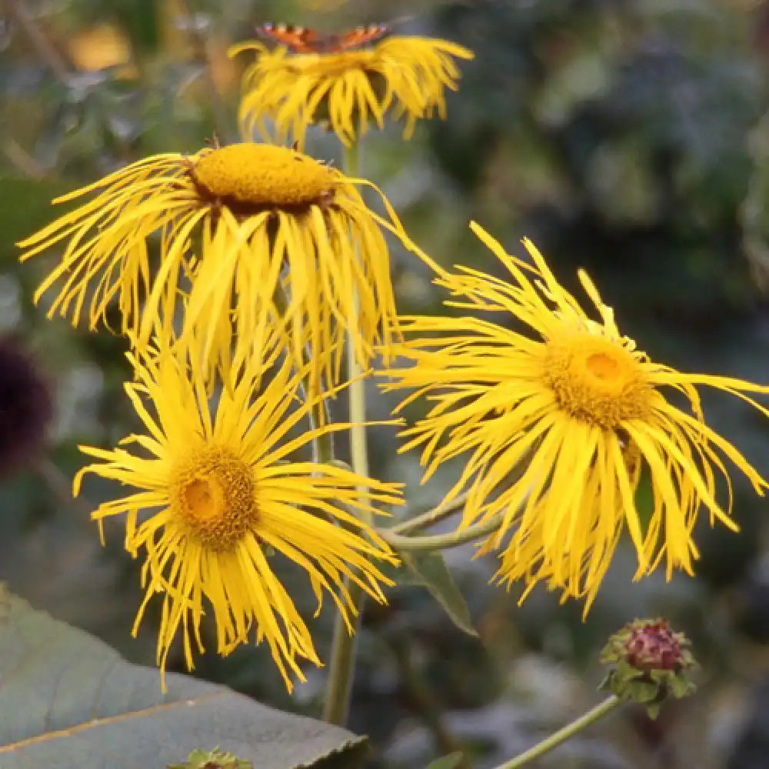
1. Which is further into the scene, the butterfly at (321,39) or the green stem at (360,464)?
The butterfly
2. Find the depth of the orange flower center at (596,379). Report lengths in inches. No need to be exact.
20 inches
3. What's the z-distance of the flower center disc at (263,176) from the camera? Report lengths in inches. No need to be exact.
19 inches
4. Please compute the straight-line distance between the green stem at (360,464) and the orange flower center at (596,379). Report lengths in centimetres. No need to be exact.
9 centimetres
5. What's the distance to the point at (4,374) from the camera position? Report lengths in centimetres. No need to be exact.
69 centimetres
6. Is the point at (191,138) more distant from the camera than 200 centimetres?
No
